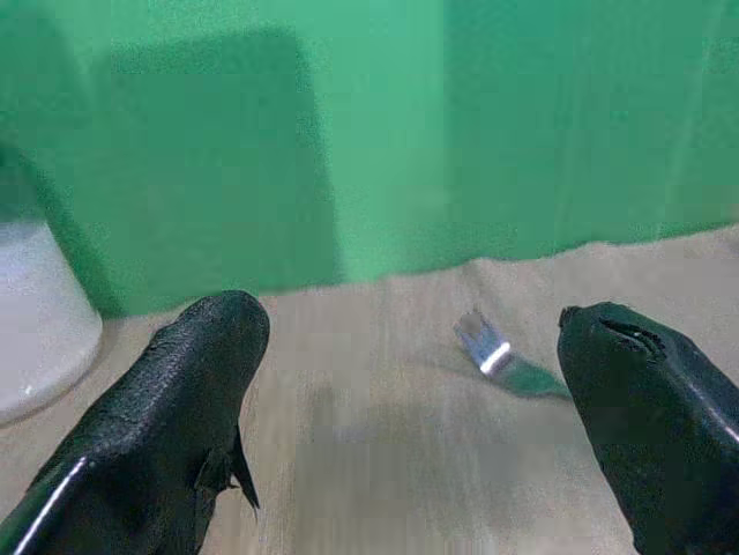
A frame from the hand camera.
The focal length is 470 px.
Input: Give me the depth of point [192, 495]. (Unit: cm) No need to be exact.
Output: ~7 centimeters.
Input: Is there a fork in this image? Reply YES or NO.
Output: YES.
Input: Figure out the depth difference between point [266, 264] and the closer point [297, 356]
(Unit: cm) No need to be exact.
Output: ~4 centimeters.
